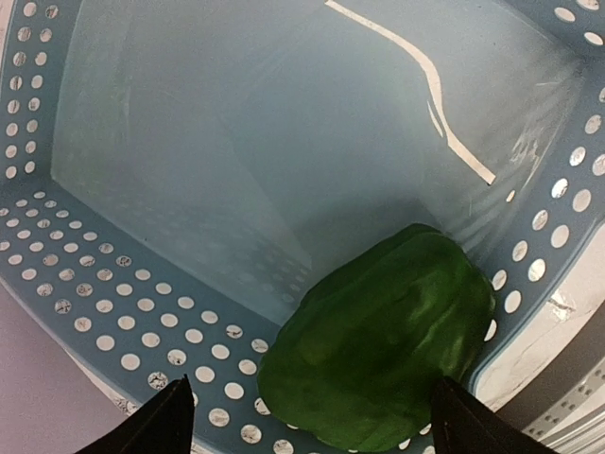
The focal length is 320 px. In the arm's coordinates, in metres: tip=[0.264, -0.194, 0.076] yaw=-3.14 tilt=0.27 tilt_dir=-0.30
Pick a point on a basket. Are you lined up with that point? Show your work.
Basket: at (95, 312)
Going straight down, the gripper lands at: (312, 397)
Gap right in the image ≈ -0.108 m
Gap up in the image ≈ 0.005 m
Image right, in the arm's axes = (cos(yaw), sin(yaw)) = (cos(-3.14), sin(-3.14)) = (-1.000, -0.002)
Image up, in the arm's axes = (-sin(yaw), cos(yaw)) = (0.002, -1.000)
Move = gap right × image right + gap up × image up = -0.108 × (-1.000, -0.002) + 0.005 × (0.002, -1.000) = (0.108, -0.005) m
Target = tip + move = (0.264, -0.194) + (0.108, -0.005) = (0.372, -0.199) m
Length of the move = √(0.108² + (-0.005)²) = 0.108 m
Lined up (within 0.02 m)? 0.108 ≥ 0.02, so no
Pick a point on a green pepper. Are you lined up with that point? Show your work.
Green pepper: at (378, 340)
Going straight down, the gripper lands at: (312, 397)
Gap right in the image ≈ 0.018 m
Gap up in the image ≈ 0.020 m
Image right, in the arm's axes = (cos(yaw), sin(yaw)) = (cos(-3.14), sin(-3.14)) = (-1.000, -0.002)
Image up, in the arm's axes = (-sin(yaw), cos(yaw)) = (0.002, -1.000)
Move = gap right × image right + gap up × image up = 0.018 × (-1.000, -0.002) + 0.020 × (0.002, -1.000) = (-0.018, -0.020) m
Target = tip + move = (0.264, -0.194) + (-0.018, -0.020) = (0.246, -0.214) m
Length of the move = √((-0.018)² + (-0.020)²) = 0.027 m
Lined up (within 0.02 m)? 0.027 ≥ 0.02, so no
